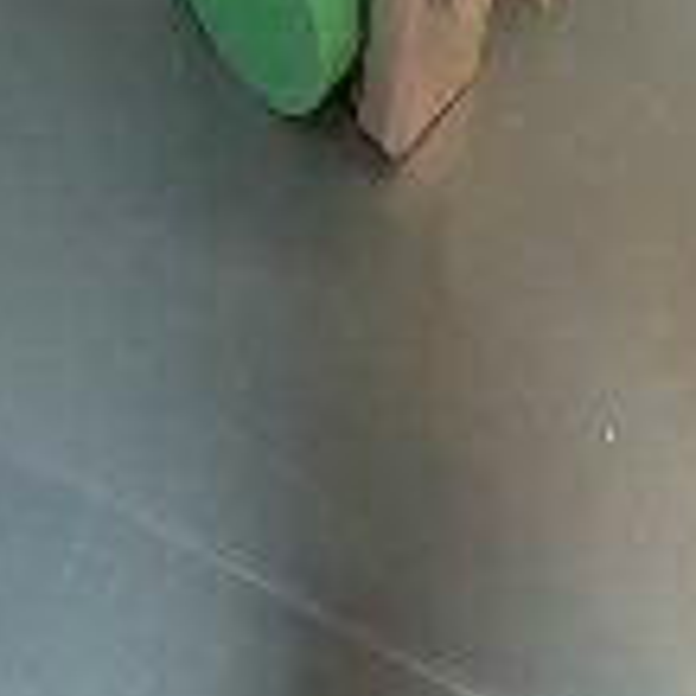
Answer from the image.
**What distance separates point 616,226 from the camera?
A: 27.2 centimetres
B: 3.7 centimetres
C: 13.9 centimetres
D: 7.1 centimetres**
C

**Camera distance of point 431,316?
A: 2.8 centimetres
B: 13.4 centimetres
C: 6.1 centimetres
D: 1.3 centimetres**
B

**If I'm looking through this camera, how far away is point 667,399?
A: 27.3 centimetres
B: 56.7 centimetres
C: 13.1 centimetres
D: 6.3 centimetres**
C

